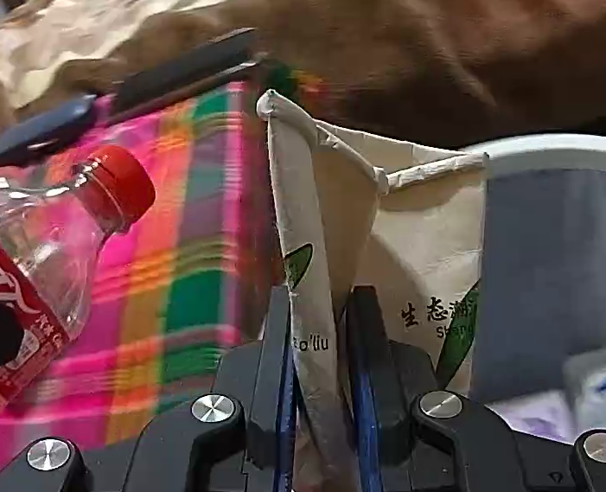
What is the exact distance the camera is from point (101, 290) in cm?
31.2

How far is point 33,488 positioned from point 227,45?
466mm

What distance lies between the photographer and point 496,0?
0.557 meters

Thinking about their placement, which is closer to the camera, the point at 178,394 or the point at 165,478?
the point at 165,478

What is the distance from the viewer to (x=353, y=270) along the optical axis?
0.338 ft

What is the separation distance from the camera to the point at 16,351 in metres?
0.133

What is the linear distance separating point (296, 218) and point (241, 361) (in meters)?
0.029

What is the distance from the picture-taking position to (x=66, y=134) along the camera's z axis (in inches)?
18.49

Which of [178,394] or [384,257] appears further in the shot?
[178,394]

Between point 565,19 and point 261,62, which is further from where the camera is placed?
point 565,19

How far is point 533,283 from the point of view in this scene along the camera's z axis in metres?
0.294

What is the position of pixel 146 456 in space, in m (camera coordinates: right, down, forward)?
(-0.022, 0.031, 0.071)

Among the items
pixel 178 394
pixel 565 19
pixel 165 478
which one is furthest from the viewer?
pixel 565 19

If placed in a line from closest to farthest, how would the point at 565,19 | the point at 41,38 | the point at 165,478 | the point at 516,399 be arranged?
1. the point at 165,478
2. the point at 516,399
3. the point at 565,19
4. the point at 41,38

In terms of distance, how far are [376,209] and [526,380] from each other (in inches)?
10.58

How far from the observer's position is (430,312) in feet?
0.346

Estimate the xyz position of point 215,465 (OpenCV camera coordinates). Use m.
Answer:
(-0.013, 0.033, 0.075)

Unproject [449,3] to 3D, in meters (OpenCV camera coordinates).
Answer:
(0.178, -0.287, 0.575)

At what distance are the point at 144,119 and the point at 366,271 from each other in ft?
1.287

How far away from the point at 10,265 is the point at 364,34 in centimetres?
55.2

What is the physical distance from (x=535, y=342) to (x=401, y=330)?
24.6 cm

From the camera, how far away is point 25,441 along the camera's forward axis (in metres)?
0.250

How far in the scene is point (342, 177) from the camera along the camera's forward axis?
0.325 feet
